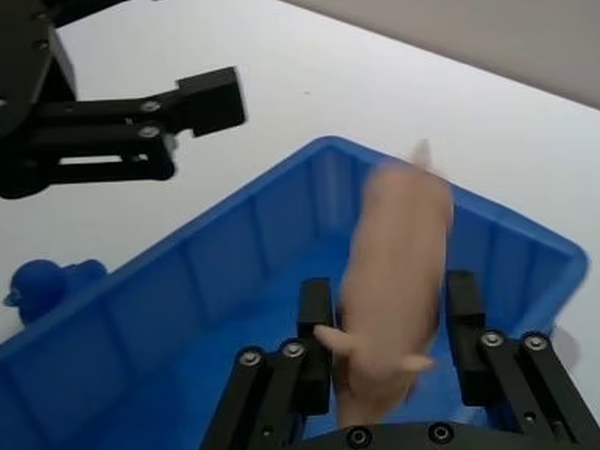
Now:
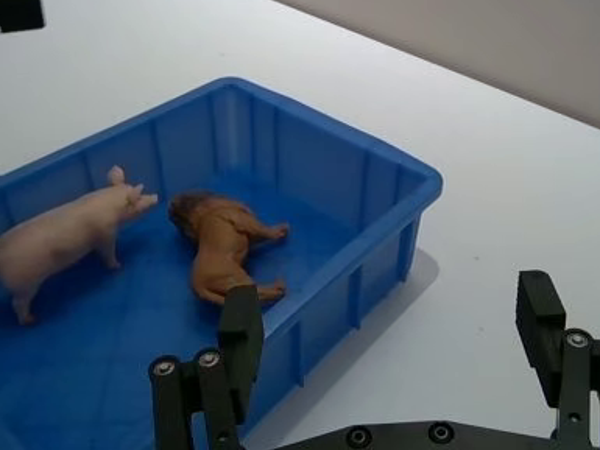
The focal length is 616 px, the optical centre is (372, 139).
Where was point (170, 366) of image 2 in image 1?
on the gripper
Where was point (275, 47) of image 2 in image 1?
[358, 79]
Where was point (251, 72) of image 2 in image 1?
[339, 112]
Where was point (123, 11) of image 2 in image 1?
[197, 48]
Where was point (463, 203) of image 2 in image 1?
[593, 259]
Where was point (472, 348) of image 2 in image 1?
out of view
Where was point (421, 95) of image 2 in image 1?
[524, 126]
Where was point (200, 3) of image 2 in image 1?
[274, 33]
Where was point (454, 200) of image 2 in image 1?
hidden
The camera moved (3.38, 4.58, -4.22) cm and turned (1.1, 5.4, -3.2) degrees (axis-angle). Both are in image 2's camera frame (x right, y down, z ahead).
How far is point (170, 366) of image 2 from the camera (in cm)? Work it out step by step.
Same point in image 1: it moves with the camera, so can't triangulate
Depth by eye ≈ 14.5 cm
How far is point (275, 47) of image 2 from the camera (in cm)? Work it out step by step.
Same point in image 1: (358, 79)
Lens distortion: small
With the camera's turn undone = (358, 79) rotated by (-1.1, -5.4, 3.2) degrees = (303, 88)
Parallax in y = 88 - 47 = 41 px
Pixels from centre = 88 - 139 = -51 px
Depth = (focal length · move down - pixels from centre · move ahead) / parallax = (616 · 4.58 - (-51) · (-4.22)) / 41 = (2821.28 - 215.22) / 41 = 2606.06 / 41 = 63.6 cm
